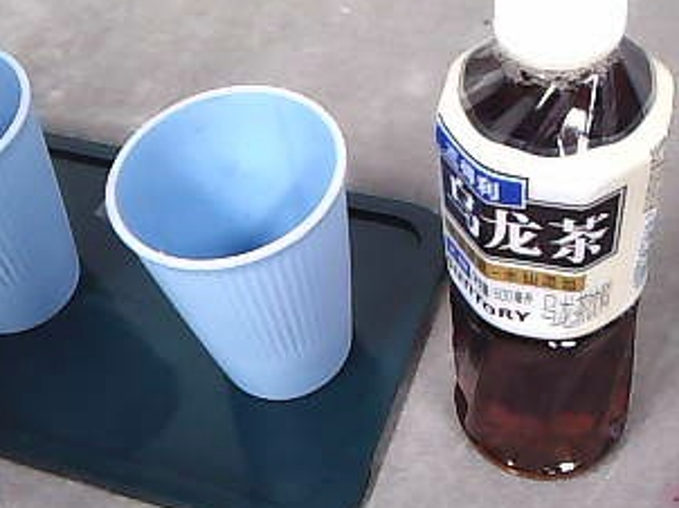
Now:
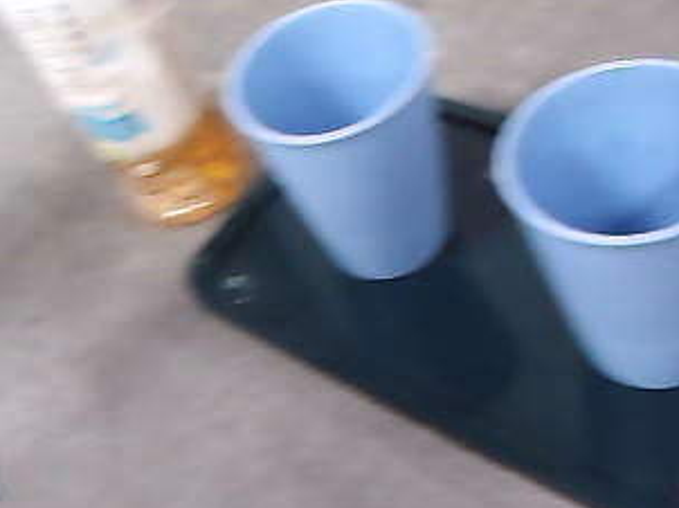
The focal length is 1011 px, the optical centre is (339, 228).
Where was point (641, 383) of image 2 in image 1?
[280, 395]
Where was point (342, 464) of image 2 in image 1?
out of view
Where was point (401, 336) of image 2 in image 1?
[39, 387]
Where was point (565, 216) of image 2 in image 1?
[178, 246]
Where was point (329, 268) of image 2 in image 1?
out of view
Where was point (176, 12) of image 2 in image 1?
out of view
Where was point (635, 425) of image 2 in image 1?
[276, 439]
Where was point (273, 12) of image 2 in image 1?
out of view
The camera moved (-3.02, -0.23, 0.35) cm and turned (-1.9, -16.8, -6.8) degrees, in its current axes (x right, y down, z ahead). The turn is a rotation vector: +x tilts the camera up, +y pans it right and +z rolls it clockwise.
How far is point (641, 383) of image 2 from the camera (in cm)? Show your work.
In image 1: (280, 395)
Lens distortion: small
Corrected for the turn = (280, 395) rotated by (1.9, 16.8, 6.8) degrees = (562, 374)
Shift in x = 562 − 641 = -79 px
Pixels from centre = 562 − 339 = 223 px
Depth = (focal length × move right − pixels from centre × move ahead) ÷ shift = (1011 × (-3.02) − 223 × 0.35) ÷ (-79) = (-3053.22 − 78.05) ÷ (-79) = -3131.27 ÷ (-79) = 39.6 cm
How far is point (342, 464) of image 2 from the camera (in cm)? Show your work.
In image 1: out of view, so can't triangulate
Estimated depth ≈ 41.3 cm
